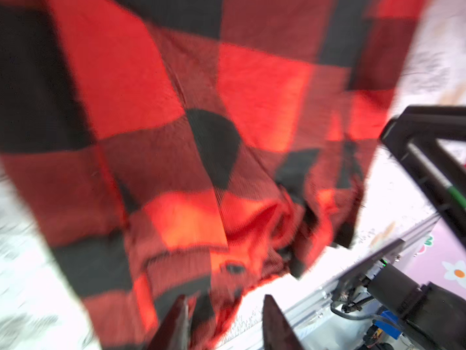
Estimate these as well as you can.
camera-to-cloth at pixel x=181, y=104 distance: 9.0 centimetres
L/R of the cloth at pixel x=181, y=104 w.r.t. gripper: left
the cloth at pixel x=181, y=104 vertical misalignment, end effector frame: up by 7.3 centimetres
